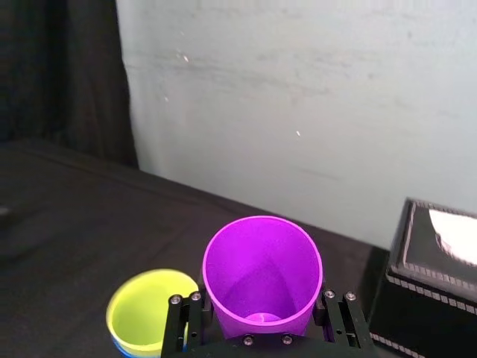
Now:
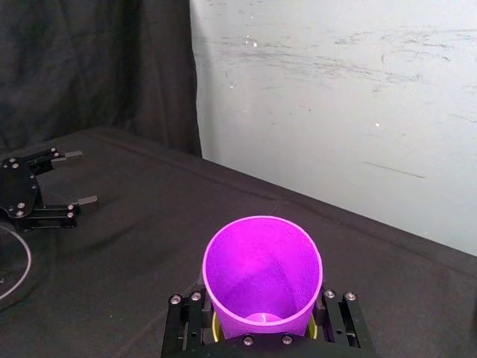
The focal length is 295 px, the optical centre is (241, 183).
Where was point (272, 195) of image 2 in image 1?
[199, 199]
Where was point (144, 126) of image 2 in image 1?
[76, 138]
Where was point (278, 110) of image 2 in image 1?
[211, 121]
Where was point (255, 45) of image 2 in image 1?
[186, 59]
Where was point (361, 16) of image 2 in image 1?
[277, 36]
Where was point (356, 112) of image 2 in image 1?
[280, 121]
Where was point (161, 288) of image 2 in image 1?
[80, 293]
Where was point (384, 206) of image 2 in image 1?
[310, 206]
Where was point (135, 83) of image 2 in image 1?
[64, 94]
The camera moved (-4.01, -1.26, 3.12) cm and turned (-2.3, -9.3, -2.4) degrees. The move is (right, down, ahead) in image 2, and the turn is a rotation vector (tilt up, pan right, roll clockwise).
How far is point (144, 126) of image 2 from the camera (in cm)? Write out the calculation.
In image 1: (76, 138)
Lens distortion: small
With the camera's turn undone = (76, 138) rotated by (2.3, 9.3, 2.4) degrees = (135, 124)
Disparity in x = 135 - 144 = -9 px, too small to triangulate
Depth ≈ 84.5 cm
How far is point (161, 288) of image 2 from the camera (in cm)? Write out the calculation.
In image 1: (80, 293)
Lens distortion: small
With the camera's turn undone = (80, 293) rotated by (2.3, 9.3, 2.4) degrees = (135, 267)
Disparity in x = 135 - 161 = -26 px
Pixels from centre = 135 - 241 = -106 px
Depth = (focal length * move right - pixels from centre * move ahead) / disparity = (295 * (-4.01) - (-106) * 3.12) / (-26) = (-1182.95 - (-330.72)) / (-26) = -852.23 / (-26) = 32.8 cm
